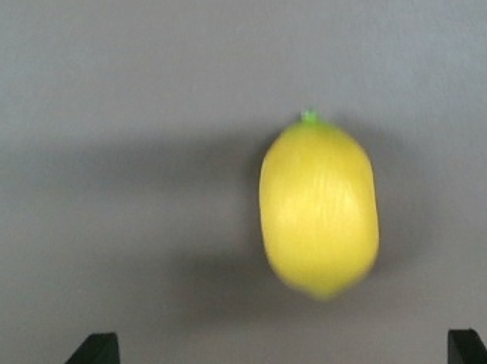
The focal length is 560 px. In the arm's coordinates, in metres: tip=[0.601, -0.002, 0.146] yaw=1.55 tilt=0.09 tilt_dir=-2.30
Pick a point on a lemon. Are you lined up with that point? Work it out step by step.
Lemon: pixel (320, 220)
Going straight down, the gripper lands at: (309, 258)
Error right in the image ≈ 0.006 m
Error up in the image ≈ 0.017 m
Image right, in the arm's axes = (cos(yaw), sin(yaw)) = (cos(1.55), sin(1.55)) = (0.021, 1.000)
Image up, in the arm's axes = (-sin(yaw), cos(yaw)) = (-1.000, 0.021)
Move = error right * image right + error up * image up = 0.006 * (0.021, 1.000) + 0.017 * (-1.000, 0.021) = (-0.017, 0.006) m
Target = tip + move = (0.601, -0.002) + (-0.017, 0.006) = (0.584, 0.004) m
Distance to move = sqrt((-0.017)^2 + 0.006^2) = 0.018 m
Lined up (within 0.02 m)? 0.018 < 0.02, so yes
